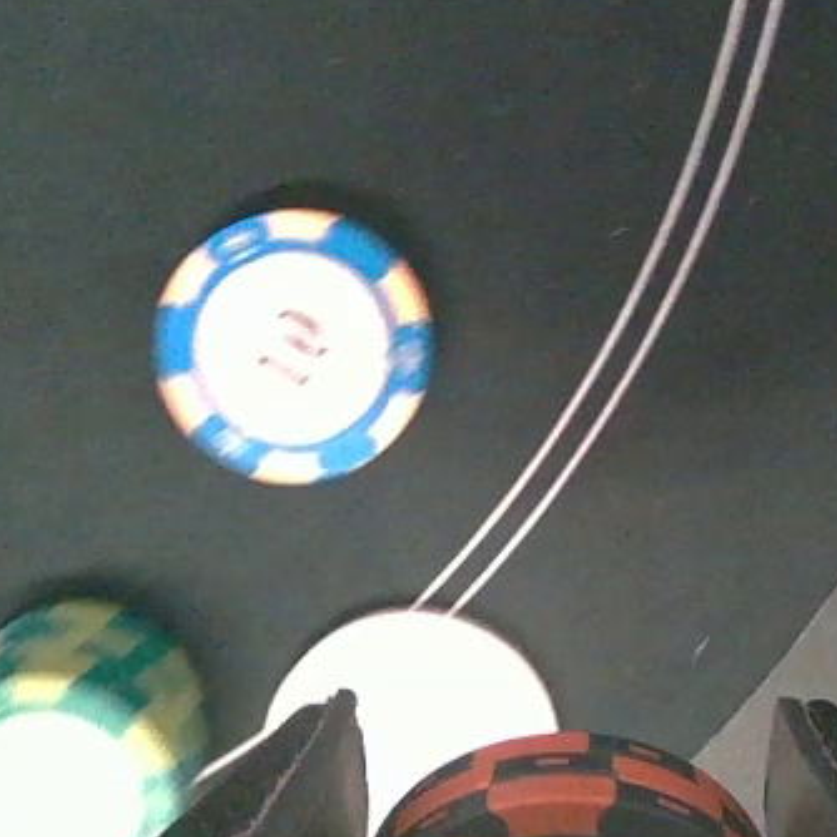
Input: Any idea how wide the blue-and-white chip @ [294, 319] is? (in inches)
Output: Roughly 1.6 in
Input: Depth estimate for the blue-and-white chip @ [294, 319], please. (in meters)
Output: Roughly 0.144 m
